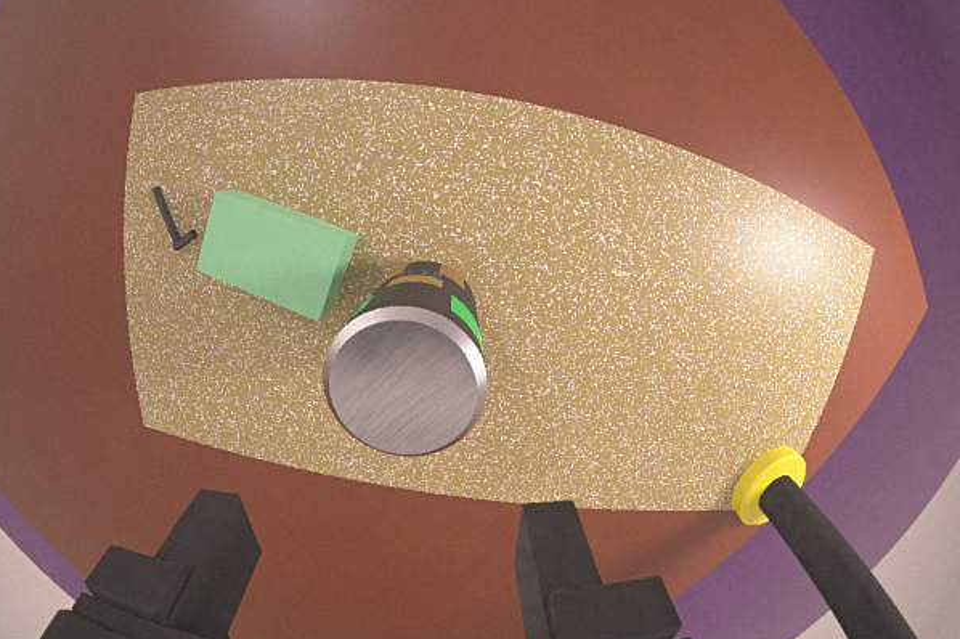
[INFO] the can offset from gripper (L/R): right: 4 mm
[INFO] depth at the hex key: 246 mm
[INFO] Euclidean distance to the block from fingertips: 188 mm
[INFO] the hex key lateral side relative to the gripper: left
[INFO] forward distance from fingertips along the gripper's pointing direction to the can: 66 mm
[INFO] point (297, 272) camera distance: 232 mm
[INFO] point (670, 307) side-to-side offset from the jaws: right: 178 mm
